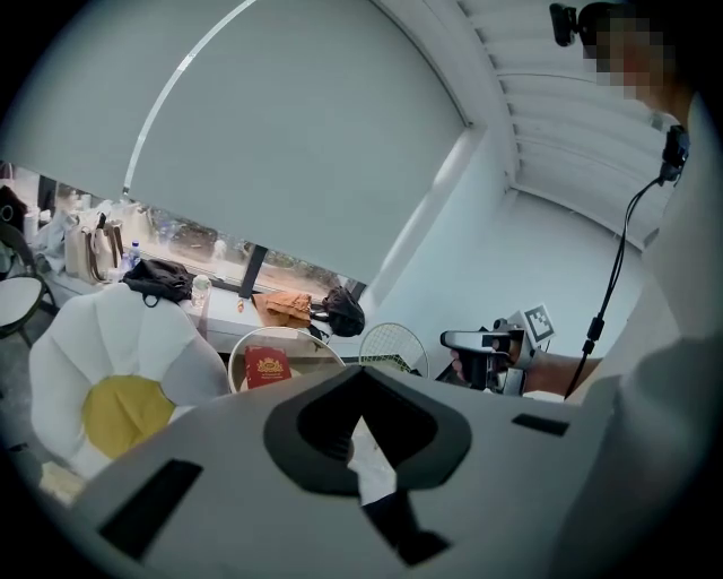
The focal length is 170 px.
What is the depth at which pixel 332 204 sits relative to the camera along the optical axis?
3.189 ft

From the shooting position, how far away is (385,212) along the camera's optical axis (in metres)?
1.20

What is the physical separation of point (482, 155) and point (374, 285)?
1.57 meters

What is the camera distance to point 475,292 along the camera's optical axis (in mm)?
1710

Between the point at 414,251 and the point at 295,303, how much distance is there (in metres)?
0.96

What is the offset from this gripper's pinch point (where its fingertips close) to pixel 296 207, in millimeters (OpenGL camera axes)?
(-381, 494, -764)

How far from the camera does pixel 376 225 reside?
1220 millimetres

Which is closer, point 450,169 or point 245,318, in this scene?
point 245,318

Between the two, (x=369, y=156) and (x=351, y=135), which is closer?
(x=351, y=135)

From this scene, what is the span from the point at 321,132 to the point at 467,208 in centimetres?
135.8

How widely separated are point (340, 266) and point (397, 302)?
23.90 inches

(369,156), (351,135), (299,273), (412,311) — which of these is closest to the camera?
(351,135)

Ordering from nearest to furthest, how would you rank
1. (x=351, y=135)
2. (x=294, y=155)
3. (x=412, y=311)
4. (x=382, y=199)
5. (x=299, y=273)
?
(x=294, y=155)
(x=351, y=135)
(x=382, y=199)
(x=299, y=273)
(x=412, y=311)

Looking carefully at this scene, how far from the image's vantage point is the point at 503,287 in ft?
4.92

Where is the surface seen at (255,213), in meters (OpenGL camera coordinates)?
(-0.565, 0.384, -0.774)

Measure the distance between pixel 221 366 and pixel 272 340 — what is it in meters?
0.34

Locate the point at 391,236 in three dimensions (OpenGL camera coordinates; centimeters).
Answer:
(23.3, 40.2, -135.4)

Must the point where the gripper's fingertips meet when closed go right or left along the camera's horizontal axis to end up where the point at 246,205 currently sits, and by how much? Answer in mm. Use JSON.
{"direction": "left", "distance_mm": 604}

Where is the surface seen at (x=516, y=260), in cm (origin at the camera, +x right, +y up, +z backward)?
(163.9, 26.9, -144.4)

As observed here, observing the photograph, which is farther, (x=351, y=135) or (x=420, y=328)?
(x=420, y=328)

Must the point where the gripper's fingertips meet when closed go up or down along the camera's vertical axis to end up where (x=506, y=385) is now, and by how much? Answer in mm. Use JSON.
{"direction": "down", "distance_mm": 110}

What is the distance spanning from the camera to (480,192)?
1.36 m

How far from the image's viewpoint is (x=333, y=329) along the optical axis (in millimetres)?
1268

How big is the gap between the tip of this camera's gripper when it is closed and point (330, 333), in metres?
1.20

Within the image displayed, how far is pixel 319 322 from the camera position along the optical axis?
128.7 centimetres

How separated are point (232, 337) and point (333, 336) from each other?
71.8 centimetres

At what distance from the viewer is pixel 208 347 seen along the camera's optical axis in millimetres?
568
